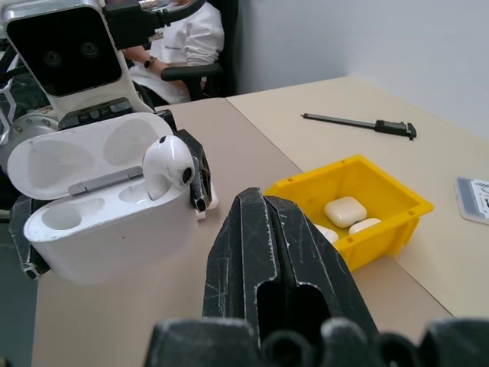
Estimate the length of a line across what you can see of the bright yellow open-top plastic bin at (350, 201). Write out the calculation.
True size ≈ 13.1 cm
Edges: (314, 169), (401, 246)
Size in pixels = √((401 − 314)² + (246 − 169)²) = 116 px
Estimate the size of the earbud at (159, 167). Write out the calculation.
True size ≈ 1.9 cm
Edges: (143, 175), (190, 154)
Size in pixels = √((190 − 143)² + (175 − 154)²) = 51 px
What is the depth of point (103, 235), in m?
0.10
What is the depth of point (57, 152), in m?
0.11
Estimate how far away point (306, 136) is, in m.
0.58
